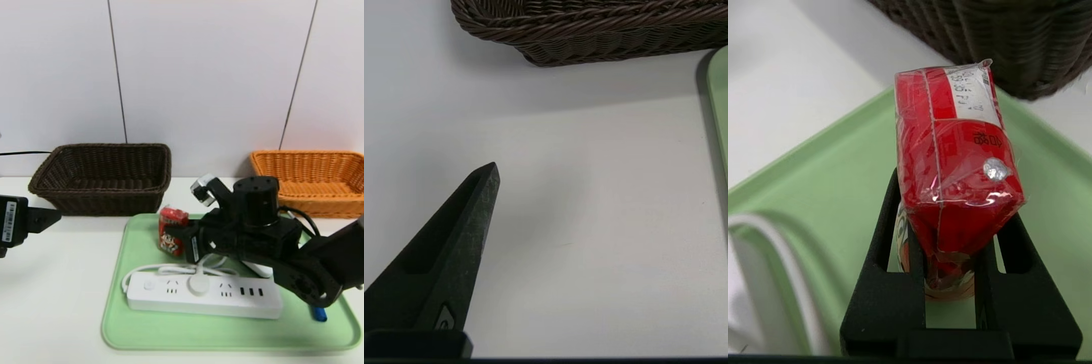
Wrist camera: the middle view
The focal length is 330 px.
Q: Could you estimate how far the spot at pixel 669,288 is from the camera?
a: 26.0 cm b: 15.1 cm
A: a
Q: Could you estimate how far the spot at pixel 656,257 is from the camera?
a: 8.9 cm b: 15.5 cm c: 26.8 cm d: 46.5 cm
A: c
Q: Could you estimate how far the spot at pixel 643,323 is from the camera?
a: 55.1 cm b: 25.8 cm
A: b
Q: Could you estimate how far the spot at pixel 482,294 is from the camera?
a: 63.1 cm b: 29.1 cm c: 13.4 cm
A: b
Q: Could you estimate how far the spot at pixel 414,282 is from the camera?
a: 2.8 cm b: 4.6 cm c: 7.6 cm
A: c
